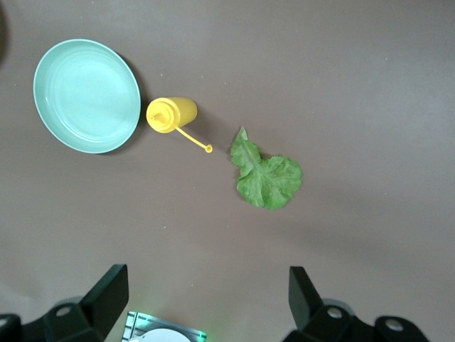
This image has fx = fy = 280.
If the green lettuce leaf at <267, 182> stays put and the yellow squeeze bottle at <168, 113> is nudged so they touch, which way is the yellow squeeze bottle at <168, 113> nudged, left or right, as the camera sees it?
Right.

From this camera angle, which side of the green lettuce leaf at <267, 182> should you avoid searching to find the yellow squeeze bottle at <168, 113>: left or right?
Right.

